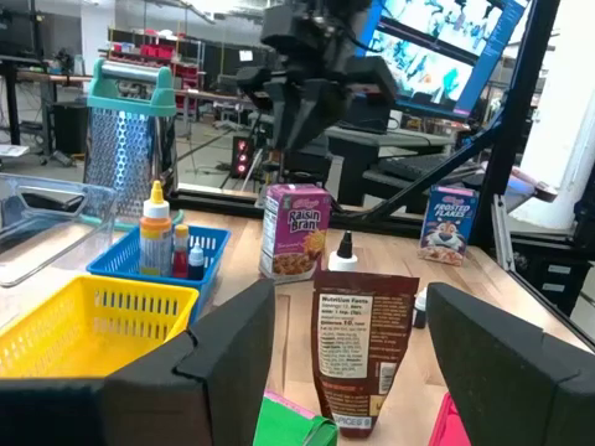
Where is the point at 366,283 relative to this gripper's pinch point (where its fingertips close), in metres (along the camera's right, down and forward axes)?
(0.034, 0.023, 0.174)

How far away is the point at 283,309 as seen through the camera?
495mm

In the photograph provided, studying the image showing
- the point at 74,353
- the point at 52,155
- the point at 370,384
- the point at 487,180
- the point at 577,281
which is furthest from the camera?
the point at 52,155

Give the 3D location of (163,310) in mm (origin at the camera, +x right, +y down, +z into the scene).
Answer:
(-121, 79, 366)

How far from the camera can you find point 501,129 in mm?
717

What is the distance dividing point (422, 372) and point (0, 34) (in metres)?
4.012

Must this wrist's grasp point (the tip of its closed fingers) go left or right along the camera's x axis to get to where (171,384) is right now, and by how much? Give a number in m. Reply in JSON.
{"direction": "left", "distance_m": 0.033}

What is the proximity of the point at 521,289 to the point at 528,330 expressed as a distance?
66.8 cm

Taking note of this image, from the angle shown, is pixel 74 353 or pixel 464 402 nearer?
pixel 464 402

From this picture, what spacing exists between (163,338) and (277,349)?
0.383ft

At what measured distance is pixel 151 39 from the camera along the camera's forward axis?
3.567 metres

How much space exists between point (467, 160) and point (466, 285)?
0.257 metres

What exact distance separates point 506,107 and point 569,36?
2838 millimetres

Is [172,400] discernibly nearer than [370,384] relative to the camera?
Yes

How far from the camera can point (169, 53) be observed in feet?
11.887

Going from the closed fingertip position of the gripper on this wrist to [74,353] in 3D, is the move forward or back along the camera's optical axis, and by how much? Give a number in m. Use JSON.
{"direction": "forward", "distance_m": 0.241}

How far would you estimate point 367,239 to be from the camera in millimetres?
794

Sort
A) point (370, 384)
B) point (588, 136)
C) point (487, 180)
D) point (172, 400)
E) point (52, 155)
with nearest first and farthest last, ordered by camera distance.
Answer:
point (172, 400) < point (370, 384) < point (487, 180) < point (588, 136) < point (52, 155)

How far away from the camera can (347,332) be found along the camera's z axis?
11.58 inches

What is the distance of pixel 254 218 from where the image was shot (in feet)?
2.582

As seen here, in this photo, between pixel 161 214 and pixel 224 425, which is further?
pixel 161 214

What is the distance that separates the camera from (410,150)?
4.447ft

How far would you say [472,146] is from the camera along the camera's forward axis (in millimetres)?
741

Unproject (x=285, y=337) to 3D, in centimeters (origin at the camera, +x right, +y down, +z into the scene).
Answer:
(-1.2, 12.7, 44.4)

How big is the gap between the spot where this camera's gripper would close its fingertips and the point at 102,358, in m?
0.322

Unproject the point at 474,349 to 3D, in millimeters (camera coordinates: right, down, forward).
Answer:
(36, 26, 79)

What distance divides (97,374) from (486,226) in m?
0.708
